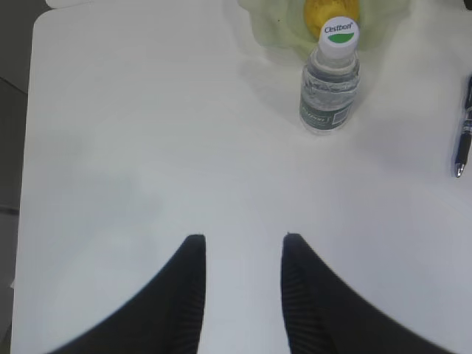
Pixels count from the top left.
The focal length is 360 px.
1. Tell me the horizontal and vertical moves to align the end effector with the bottle. Measure in centimeters. Positive means right and down.
(+8.6, -2.4)
2. How far left or right should I steer the arm to line up with the black pen, in centimeters? Count right as positive.
+26.6
3. Advance the TCP 20 centimetres along its approach direction: would it remain short of the bottle? Write 1 for yes and 0 for no.
1
4. Looking down the gripper's axis, how far ahead of the tips is the black pen, in centimeters?
31.4
